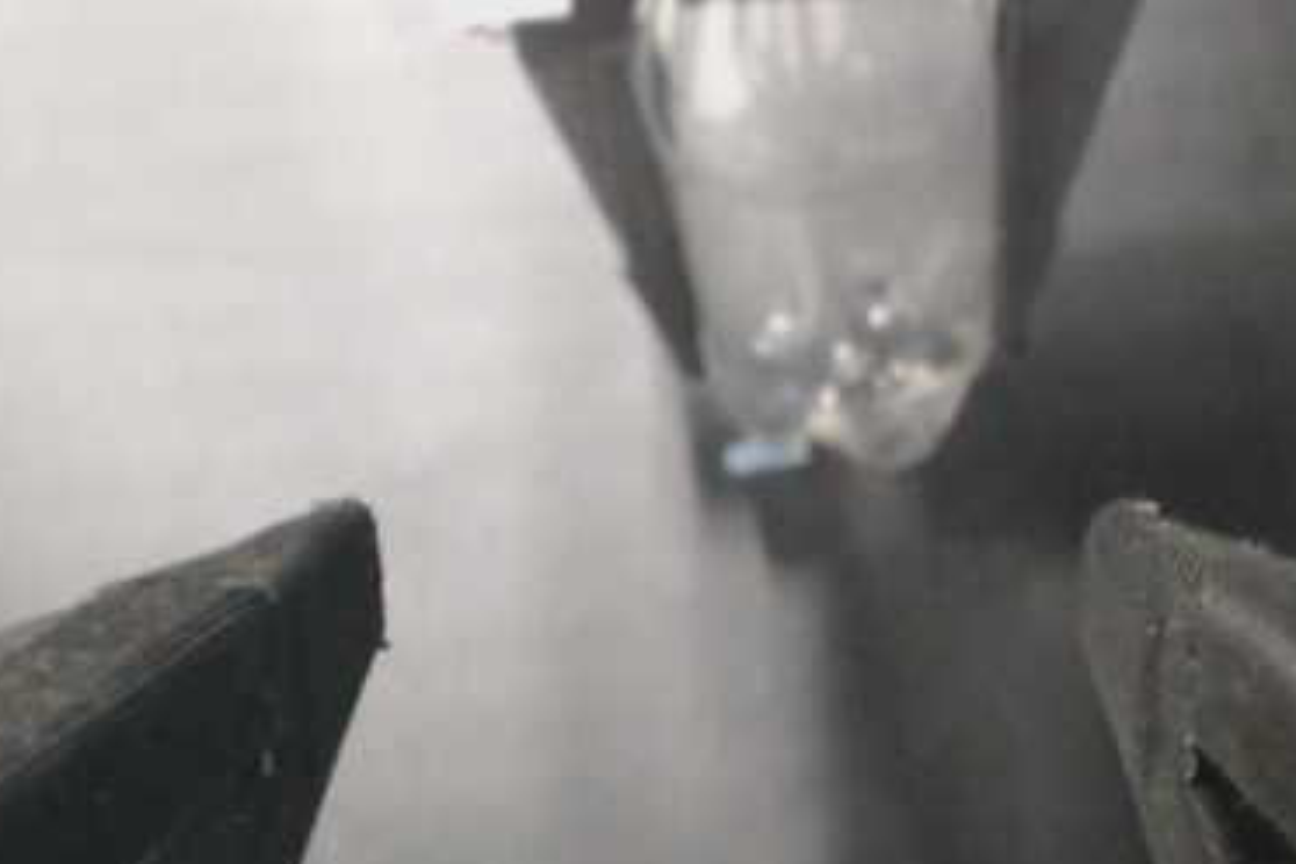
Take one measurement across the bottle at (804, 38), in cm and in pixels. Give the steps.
Actual size: about 6.5 cm
Opposite edges: (635, 38), (994, 38)
Apparent size = 994 - 635 = 359 px
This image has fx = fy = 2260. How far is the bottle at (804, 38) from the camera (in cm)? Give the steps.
Distance from the camera = focal length * actual size / apparent size = 2260 * 6.5 / 359 = 40.9 cm
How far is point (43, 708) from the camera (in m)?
0.106
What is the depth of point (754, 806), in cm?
45.9
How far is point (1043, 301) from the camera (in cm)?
50.9
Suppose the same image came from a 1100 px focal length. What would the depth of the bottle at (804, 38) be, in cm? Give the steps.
Distance from the camera = focal length * actual size / apparent size = 1100 * 6.5 / 359 = 19.9 cm
